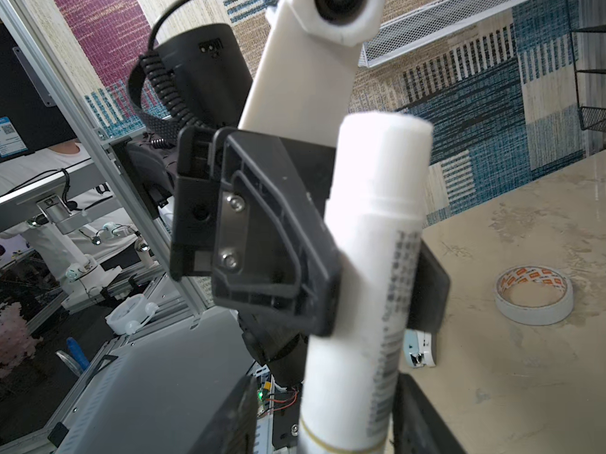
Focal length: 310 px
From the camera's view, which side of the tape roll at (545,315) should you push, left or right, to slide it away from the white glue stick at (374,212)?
left
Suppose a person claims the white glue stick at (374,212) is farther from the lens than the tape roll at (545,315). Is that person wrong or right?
wrong
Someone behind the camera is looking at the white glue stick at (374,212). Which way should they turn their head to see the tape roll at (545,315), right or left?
right
